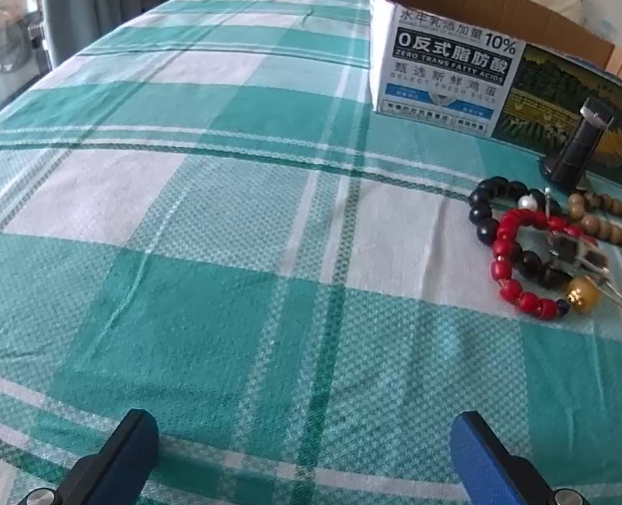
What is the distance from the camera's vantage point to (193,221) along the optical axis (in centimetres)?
17.7

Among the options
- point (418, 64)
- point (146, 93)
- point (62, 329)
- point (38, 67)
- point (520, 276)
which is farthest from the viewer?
point (38, 67)

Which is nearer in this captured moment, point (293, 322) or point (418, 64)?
point (293, 322)

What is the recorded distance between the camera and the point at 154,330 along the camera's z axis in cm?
13.6

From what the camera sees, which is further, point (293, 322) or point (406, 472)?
point (293, 322)

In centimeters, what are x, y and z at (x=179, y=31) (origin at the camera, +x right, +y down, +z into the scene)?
(-14.4, -25.6, 39.2)

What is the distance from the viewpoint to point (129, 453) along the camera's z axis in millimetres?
86

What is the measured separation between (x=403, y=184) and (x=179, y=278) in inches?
4.95

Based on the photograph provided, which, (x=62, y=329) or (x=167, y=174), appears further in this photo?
(x=167, y=174)

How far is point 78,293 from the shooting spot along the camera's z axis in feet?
0.47

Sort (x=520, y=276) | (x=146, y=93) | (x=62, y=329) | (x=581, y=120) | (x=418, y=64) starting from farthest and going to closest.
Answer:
1. (x=146, y=93)
2. (x=418, y=64)
3. (x=581, y=120)
4. (x=520, y=276)
5. (x=62, y=329)

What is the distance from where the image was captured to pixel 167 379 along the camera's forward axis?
0.12m

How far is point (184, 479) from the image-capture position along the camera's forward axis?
0.10 m

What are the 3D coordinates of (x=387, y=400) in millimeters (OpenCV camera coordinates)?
(26, 49, 127)

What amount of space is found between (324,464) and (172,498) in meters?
0.05

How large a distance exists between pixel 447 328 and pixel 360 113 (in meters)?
0.17

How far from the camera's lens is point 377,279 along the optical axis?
0.16m

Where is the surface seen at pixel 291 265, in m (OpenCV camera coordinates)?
(-0.008, 0.005, 0.164)

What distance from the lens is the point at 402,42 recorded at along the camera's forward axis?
230 mm

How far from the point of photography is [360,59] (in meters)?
0.35

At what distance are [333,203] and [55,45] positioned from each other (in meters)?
1.77

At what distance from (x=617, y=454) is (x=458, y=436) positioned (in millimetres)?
87

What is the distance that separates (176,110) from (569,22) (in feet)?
1.38
